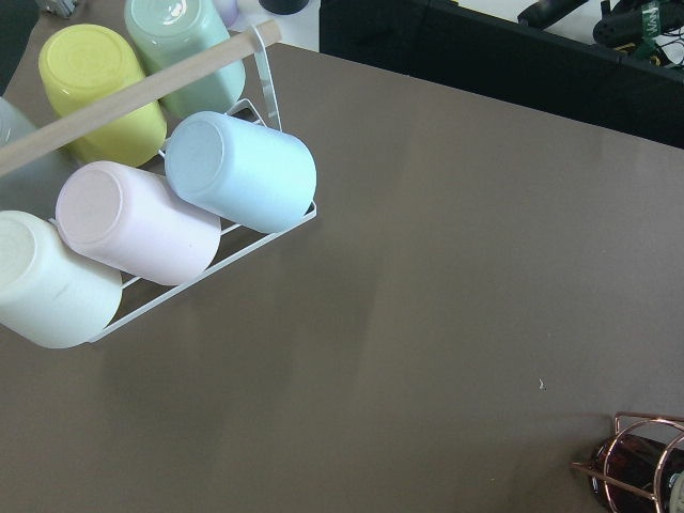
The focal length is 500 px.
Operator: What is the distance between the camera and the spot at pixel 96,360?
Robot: 41.7 cm
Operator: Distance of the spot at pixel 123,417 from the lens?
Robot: 40.7 cm
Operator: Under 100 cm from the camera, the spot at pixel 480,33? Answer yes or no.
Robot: Yes
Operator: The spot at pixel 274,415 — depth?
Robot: 41.2 cm
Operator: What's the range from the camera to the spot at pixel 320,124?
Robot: 47.9 cm
